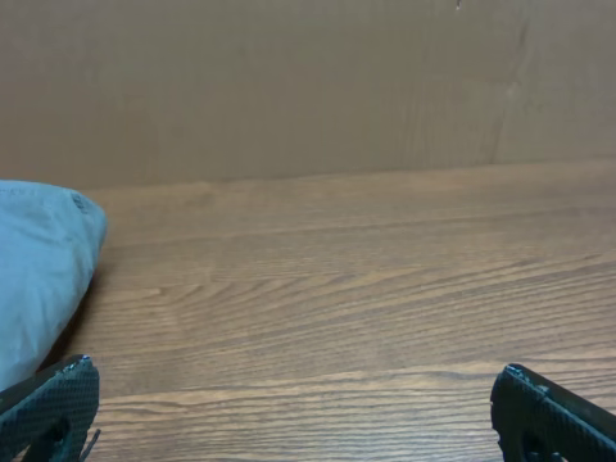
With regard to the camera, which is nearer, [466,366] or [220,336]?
[466,366]

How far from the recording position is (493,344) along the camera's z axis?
328 mm

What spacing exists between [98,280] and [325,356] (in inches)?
9.50

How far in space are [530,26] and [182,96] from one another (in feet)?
1.528

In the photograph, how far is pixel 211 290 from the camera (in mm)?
390

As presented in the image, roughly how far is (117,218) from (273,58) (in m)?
0.284

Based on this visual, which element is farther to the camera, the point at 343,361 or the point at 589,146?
the point at 589,146

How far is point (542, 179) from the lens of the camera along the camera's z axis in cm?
59.6

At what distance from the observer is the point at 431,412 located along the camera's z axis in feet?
0.909

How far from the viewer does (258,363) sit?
0.314 m

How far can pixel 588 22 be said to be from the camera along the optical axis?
0.557 meters

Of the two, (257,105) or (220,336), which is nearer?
(220,336)

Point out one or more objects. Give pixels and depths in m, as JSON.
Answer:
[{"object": "brown cardboard wall", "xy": [298, 77], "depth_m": 0.547}]

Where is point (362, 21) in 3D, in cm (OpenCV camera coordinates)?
(6.8, -26.2, 52.1)

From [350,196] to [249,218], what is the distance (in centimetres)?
13.9

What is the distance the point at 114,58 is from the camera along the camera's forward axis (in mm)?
507

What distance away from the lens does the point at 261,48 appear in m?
0.522

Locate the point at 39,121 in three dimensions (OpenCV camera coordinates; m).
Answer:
(-0.353, -0.144, 0.535)
